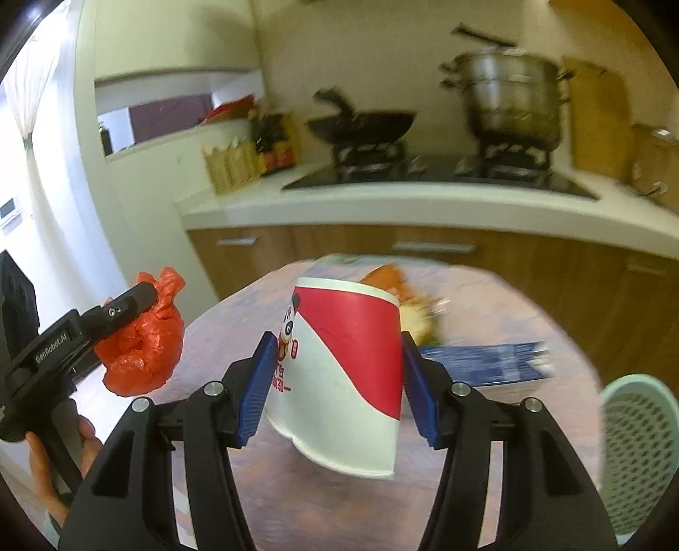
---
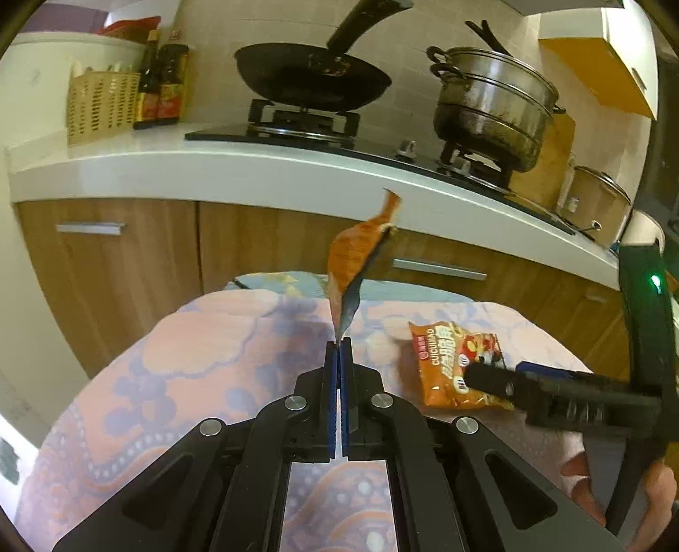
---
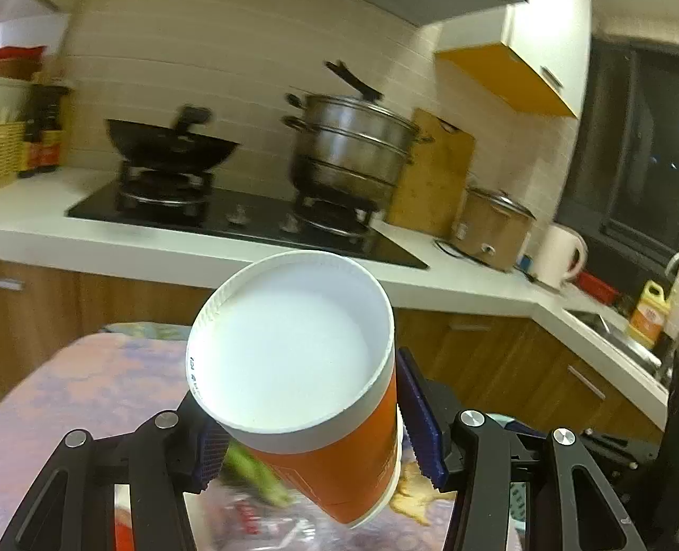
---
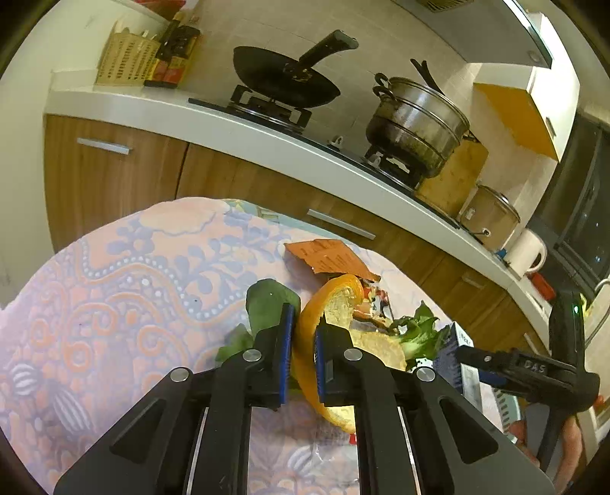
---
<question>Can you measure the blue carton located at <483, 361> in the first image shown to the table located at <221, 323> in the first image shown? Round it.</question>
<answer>36 cm.</answer>
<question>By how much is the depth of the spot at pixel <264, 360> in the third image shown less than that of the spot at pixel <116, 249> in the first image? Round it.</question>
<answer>41 cm.</answer>
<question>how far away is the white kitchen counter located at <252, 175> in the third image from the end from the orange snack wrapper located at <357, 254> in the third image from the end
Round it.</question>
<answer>18 cm.</answer>
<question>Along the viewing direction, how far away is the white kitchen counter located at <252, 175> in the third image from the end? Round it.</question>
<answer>24 cm.</answer>
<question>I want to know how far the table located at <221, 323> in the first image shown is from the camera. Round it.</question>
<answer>37 cm.</answer>
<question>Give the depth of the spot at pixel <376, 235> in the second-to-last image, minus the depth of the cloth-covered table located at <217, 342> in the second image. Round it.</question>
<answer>67 cm.</answer>
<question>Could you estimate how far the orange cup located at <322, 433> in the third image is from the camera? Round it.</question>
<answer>7 cm.</answer>
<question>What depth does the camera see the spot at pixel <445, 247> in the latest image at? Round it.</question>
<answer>47 cm.</answer>
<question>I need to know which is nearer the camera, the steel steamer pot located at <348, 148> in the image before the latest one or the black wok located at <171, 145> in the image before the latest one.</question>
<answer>The black wok.</answer>
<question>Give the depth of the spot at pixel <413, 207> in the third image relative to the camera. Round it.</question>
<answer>116 cm.</answer>
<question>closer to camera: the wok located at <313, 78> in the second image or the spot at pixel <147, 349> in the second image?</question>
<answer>The spot at pixel <147, 349> in the second image.</answer>
